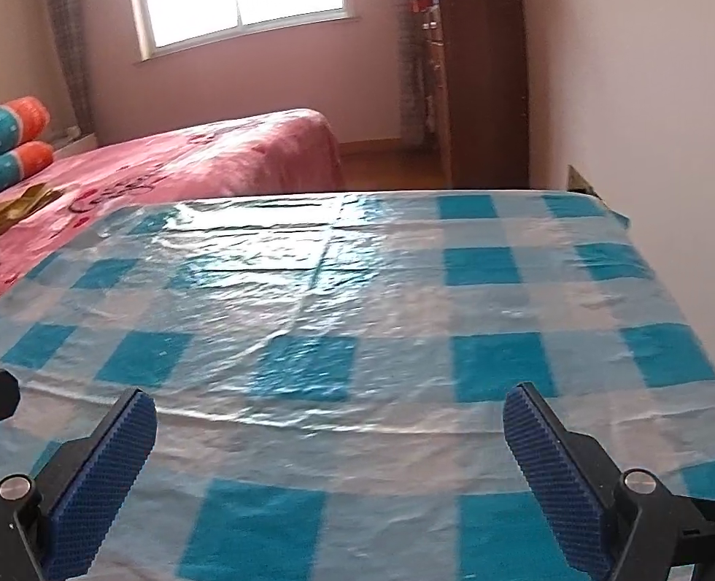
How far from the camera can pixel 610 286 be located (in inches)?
11.39

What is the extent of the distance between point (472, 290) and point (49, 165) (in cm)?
240.7

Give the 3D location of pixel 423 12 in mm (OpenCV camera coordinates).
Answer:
(326, -1294, 1800)

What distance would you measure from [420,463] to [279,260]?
22.6cm

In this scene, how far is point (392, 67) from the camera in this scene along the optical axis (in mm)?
2394

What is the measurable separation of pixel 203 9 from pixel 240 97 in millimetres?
690

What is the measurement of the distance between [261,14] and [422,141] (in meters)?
1.297

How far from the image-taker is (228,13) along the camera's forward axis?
7.816 feet

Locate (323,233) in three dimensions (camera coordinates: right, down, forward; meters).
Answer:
(-0.030, -0.051, 0.403)

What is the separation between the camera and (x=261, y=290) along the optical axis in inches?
13.04

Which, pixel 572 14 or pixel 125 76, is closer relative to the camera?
pixel 572 14

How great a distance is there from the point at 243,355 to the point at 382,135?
2561mm

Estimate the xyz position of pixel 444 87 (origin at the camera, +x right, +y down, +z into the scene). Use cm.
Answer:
(31.9, -71.7, 147.0)

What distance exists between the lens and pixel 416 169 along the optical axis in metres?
2.284

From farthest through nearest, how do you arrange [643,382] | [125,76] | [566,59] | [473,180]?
[125,76]
[473,180]
[566,59]
[643,382]

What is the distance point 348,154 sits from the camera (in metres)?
2.664

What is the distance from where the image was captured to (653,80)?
0.579 metres

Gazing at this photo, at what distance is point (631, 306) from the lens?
0.876 feet

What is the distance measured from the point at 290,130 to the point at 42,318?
1.217 m

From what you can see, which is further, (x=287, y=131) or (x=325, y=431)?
(x=287, y=131)

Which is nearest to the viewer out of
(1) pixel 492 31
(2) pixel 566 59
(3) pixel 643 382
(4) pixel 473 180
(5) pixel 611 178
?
(3) pixel 643 382

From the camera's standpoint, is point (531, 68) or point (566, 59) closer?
point (566, 59)

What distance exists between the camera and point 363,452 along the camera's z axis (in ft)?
0.666
